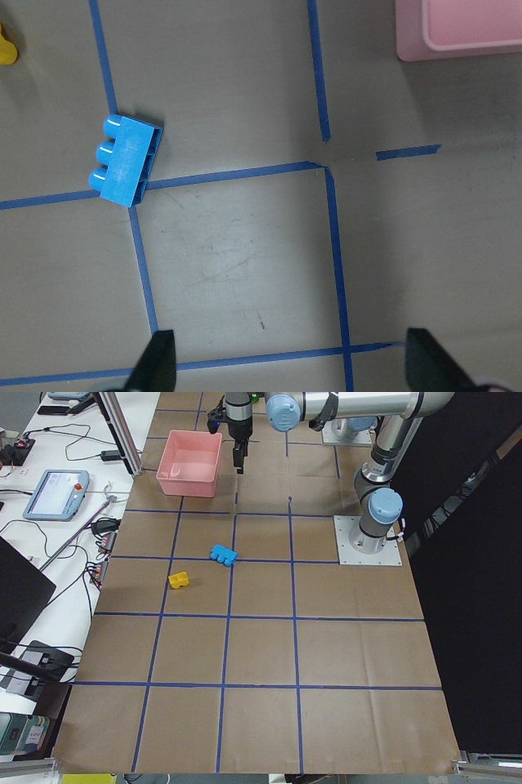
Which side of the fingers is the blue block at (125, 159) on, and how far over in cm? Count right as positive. -16.5
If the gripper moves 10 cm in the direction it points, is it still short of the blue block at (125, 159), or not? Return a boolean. true
